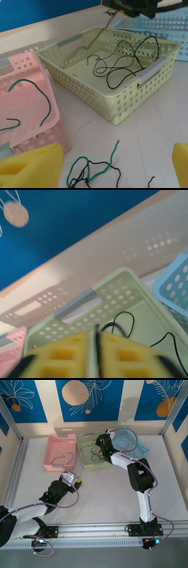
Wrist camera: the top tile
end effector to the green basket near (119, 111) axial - 15.6 cm
